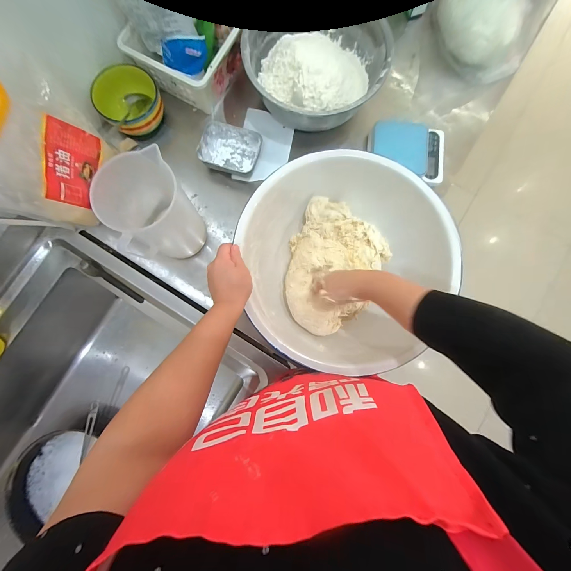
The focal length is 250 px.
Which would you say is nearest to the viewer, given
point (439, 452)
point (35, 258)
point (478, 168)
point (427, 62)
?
point (439, 452)

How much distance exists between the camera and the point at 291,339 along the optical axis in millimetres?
450

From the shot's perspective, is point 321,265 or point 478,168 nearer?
point 321,265

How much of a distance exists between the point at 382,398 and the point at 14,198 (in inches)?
25.44

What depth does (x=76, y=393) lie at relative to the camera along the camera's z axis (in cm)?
79.2

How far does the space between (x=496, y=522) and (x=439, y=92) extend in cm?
87.8

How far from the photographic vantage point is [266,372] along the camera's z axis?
556mm

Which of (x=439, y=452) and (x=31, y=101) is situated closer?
(x=439, y=452)

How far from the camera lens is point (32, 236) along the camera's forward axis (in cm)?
57.3

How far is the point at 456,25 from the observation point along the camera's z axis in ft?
1.99

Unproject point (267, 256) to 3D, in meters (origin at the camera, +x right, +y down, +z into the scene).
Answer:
(-0.037, -0.060, 0.516)

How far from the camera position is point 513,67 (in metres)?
0.64

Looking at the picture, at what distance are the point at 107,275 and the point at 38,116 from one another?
311mm

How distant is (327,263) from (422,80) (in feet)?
2.00

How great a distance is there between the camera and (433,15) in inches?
25.93

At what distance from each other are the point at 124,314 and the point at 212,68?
0.75 meters

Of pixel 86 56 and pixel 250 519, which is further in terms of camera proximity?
pixel 86 56

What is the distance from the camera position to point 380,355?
44.1 cm

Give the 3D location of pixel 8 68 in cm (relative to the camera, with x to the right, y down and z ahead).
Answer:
(-43.7, -34.2, 39.0)

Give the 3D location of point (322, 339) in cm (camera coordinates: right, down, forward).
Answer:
(7.4, 10.8, 49.4)

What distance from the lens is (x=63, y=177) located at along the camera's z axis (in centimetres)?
49.4

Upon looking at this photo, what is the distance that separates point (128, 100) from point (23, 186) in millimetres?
310

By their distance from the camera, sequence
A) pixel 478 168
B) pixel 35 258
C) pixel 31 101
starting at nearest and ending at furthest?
pixel 31 101 < pixel 35 258 < pixel 478 168
